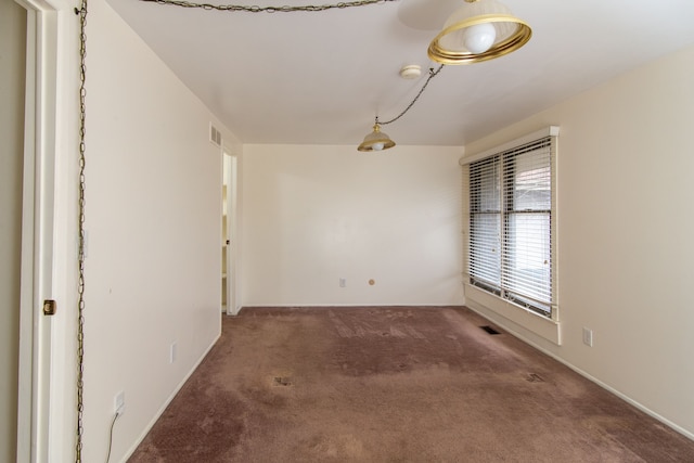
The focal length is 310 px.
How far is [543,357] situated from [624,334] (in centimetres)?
83

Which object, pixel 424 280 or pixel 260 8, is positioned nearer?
pixel 260 8

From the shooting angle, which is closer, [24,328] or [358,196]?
[24,328]

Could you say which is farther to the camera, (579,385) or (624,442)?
(579,385)

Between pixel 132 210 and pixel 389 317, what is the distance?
321 centimetres

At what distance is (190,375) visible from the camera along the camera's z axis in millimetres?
2570

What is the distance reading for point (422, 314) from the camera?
13.9 feet

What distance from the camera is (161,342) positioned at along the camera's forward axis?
209cm

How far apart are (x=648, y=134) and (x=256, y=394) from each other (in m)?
3.28

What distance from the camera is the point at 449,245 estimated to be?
4.66m

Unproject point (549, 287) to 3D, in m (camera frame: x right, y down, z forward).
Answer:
(1.93, 0.54, 2.98)

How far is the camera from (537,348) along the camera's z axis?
314 cm

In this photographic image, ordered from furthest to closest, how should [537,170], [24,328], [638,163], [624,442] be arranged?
[537,170], [638,163], [624,442], [24,328]

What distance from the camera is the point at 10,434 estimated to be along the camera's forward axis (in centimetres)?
130

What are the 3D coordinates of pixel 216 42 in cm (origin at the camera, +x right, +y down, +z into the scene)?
(-77, -111, 184)

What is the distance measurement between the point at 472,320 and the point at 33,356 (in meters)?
4.06

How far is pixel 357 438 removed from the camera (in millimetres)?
1848

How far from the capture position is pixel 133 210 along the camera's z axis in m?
1.78

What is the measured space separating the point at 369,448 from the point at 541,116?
324 centimetres

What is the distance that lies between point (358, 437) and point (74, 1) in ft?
8.47

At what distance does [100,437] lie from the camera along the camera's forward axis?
4.88 feet

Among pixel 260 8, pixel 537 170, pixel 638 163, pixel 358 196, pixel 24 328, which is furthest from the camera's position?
pixel 358 196

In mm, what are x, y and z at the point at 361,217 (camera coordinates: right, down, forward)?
(215, -207, 4574)
